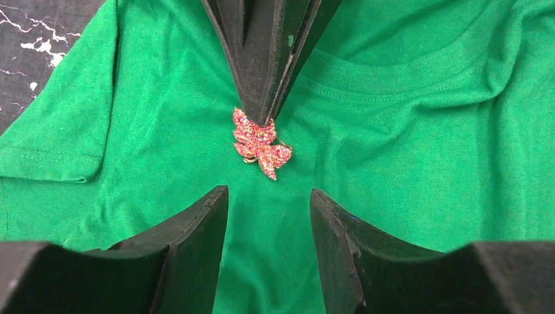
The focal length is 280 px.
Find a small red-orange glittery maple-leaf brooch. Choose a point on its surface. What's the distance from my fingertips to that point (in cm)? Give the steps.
Where the fingertips would meet: pixel (267, 193), depth ≈ 14.9 cm
Small red-orange glittery maple-leaf brooch: pixel (255, 137), depth ≈ 16.1 cm
Forward = object depth - fingertip depth = 16.1 - 14.9 = 1.2 cm
Right of the fingertips ≈ -0.7 cm
Down from the fingertips ≈ -3.1 cm
Straight-line distance = √(forward² + right² + down²) = √(1.2² + (-0.7)² + (-3.1)²) = 3.4 cm
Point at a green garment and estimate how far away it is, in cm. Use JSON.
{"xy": [415, 122], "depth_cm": 16.4}
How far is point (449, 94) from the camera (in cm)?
15.4
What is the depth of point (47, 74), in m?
0.209
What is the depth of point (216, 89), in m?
0.181
